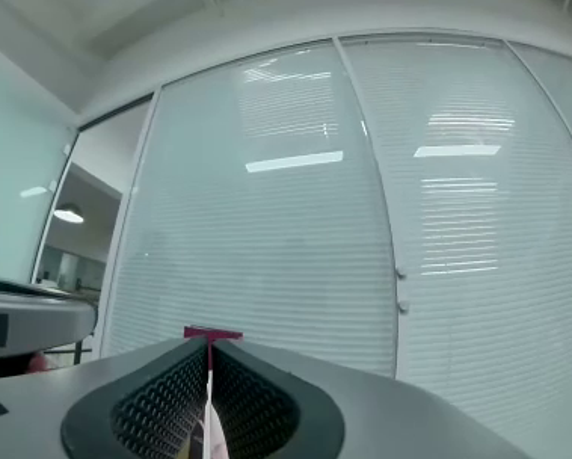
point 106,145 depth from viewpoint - 1.543 meters
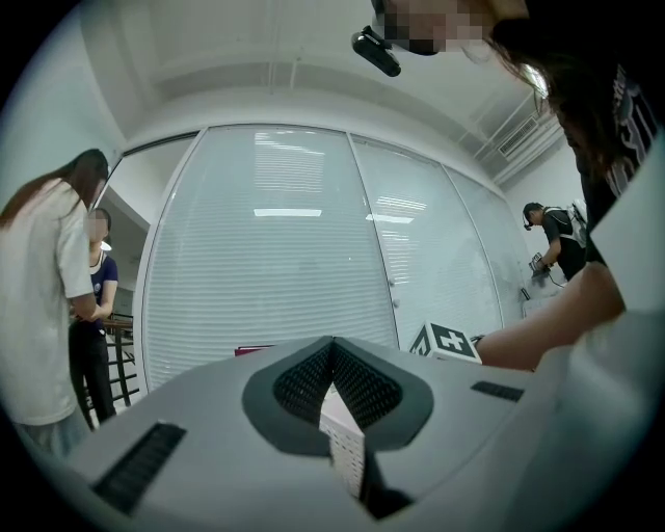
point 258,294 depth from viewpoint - 0.560 meters
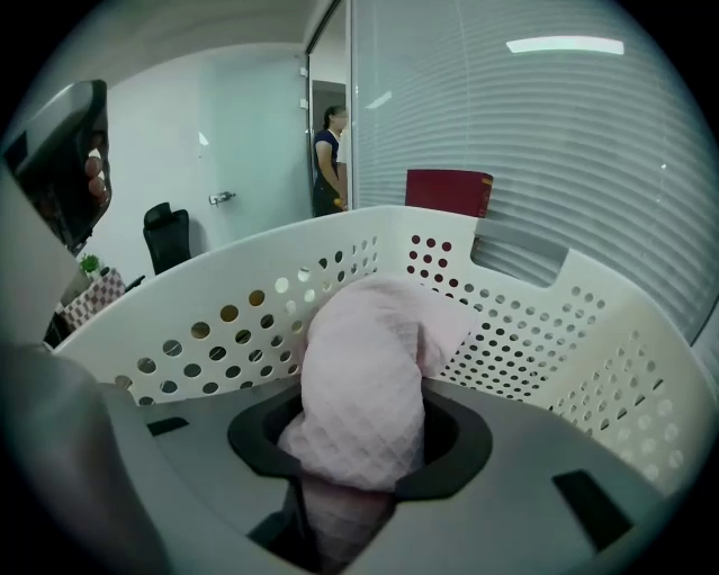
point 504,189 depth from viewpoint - 0.244 meters
